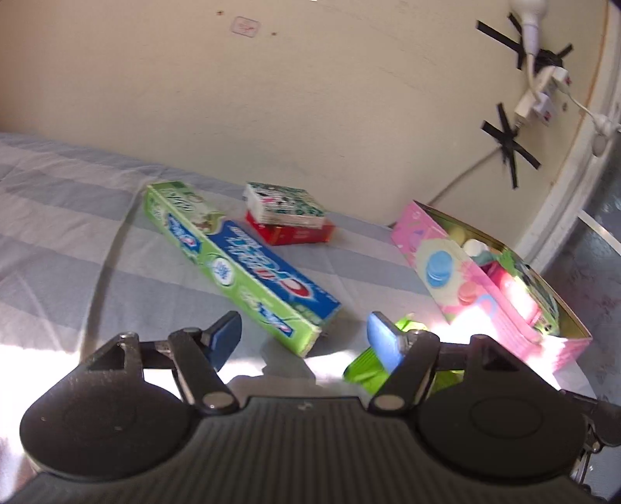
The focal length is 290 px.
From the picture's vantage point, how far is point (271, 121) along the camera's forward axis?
1.248 feet

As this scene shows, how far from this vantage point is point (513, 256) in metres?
0.35

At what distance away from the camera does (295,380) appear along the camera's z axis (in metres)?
0.17

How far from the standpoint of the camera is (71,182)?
237 millimetres

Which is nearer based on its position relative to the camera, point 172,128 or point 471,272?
point 471,272

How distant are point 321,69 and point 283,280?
0.32 meters

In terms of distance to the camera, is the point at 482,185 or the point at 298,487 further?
the point at 482,185

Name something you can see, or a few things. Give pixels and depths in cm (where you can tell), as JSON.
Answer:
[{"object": "toothpaste box", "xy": [236, 259], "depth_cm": 20.0}, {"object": "white power strip", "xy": [540, 93]}, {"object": "wall", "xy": [310, 97], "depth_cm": 36.9}, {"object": "flat red box", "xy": [294, 233], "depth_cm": 30.3}, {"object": "pink storage box", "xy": [458, 279], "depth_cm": 30.4}]

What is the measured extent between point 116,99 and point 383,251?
45.1cm

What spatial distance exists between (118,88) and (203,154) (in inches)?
6.80

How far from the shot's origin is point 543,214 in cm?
56.2

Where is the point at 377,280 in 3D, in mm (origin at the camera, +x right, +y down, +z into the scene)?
(83, 33, 318)

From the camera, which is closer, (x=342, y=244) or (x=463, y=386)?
(x=463, y=386)

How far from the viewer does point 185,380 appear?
67mm

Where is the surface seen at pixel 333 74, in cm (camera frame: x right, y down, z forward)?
(4.2, -25.0, 35.4)

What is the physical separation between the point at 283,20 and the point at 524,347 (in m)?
0.47

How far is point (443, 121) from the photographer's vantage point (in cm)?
41.6

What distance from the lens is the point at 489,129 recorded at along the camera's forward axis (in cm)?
42.9
